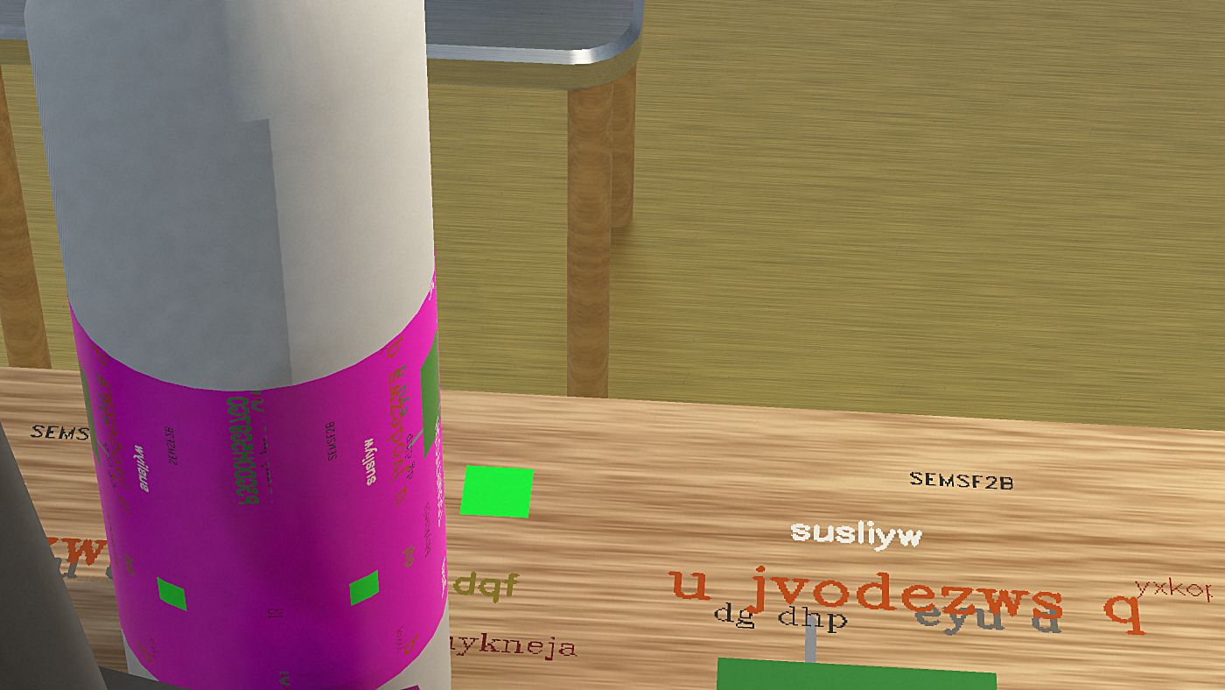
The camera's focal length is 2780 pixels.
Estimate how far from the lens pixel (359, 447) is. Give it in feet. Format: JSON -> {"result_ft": 2.2}
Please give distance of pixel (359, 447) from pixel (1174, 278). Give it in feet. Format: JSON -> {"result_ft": 5.4}
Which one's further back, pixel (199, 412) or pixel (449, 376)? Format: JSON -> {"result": "pixel (449, 376)"}
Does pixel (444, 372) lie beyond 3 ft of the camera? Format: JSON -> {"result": true}
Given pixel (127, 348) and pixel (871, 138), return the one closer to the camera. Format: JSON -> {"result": "pixel (127, 348)"}
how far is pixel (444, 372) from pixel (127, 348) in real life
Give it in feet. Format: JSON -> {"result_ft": 4.9}
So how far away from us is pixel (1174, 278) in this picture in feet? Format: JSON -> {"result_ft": 7.3}
